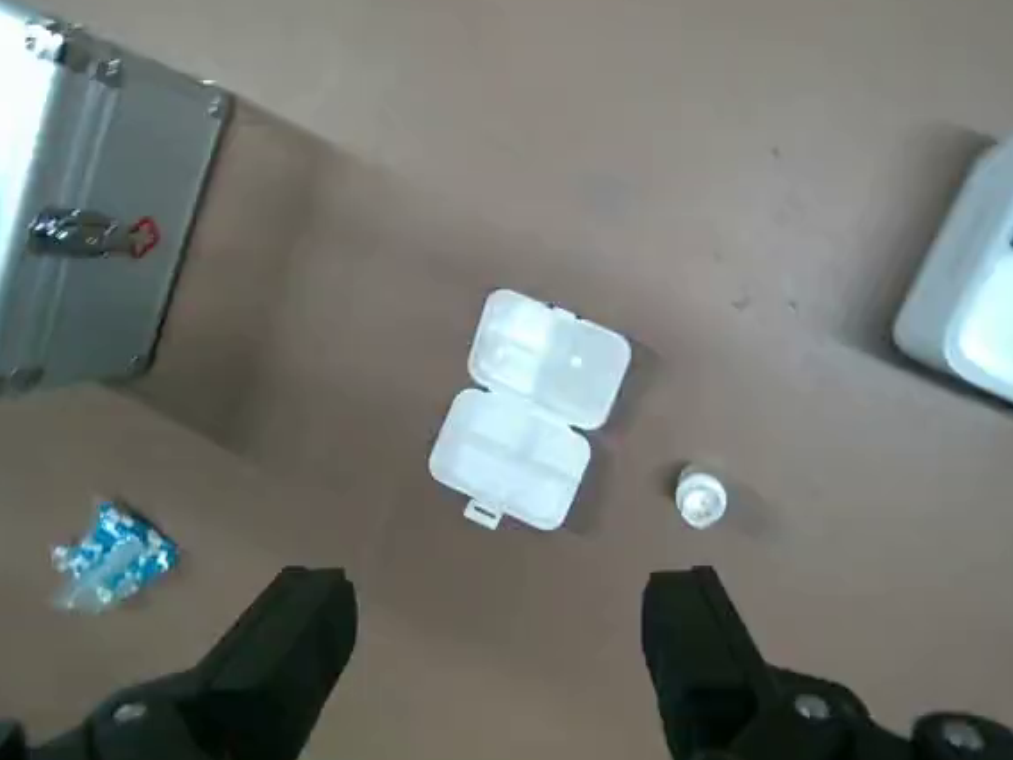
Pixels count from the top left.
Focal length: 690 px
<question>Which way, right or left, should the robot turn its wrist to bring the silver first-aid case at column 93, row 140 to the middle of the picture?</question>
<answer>left</answer>
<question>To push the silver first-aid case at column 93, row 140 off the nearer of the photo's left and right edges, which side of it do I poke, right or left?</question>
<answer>right</answer>
